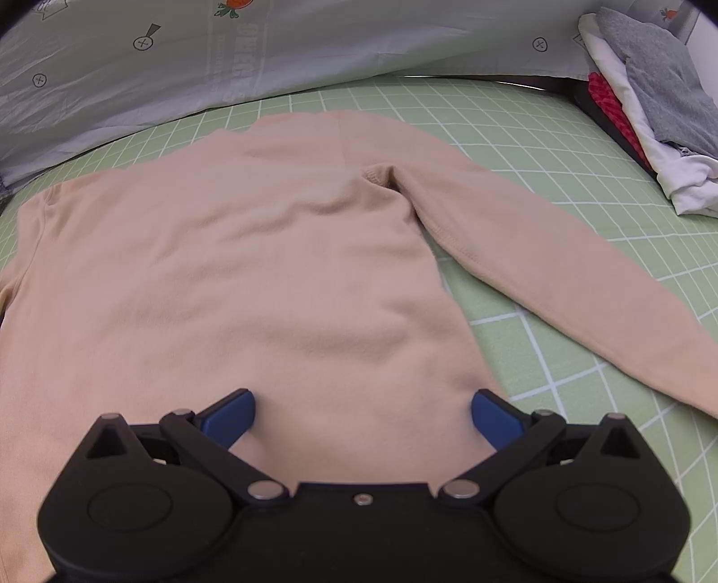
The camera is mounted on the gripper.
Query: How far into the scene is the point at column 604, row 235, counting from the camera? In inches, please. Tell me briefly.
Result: The depth of the point at column 604, row 235 is 9.0in.
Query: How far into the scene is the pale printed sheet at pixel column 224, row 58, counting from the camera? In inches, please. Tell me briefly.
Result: The depth of the pale printed sheet at pixel column 224, row 58 is 12.5in.
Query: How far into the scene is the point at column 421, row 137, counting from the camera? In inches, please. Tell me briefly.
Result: The depth of the point at column 421, row 137 is 11.2in.
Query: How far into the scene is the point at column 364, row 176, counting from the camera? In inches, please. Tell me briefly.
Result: The depth of the point at column 364, row 176 is 8.5in.
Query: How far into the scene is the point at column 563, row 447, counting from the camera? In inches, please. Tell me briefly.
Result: The depth of the point at column 563, row 447 is 2.9in.
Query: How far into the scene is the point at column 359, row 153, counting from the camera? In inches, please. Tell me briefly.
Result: The depth of the point at column 359, row 153 is 10.2in.
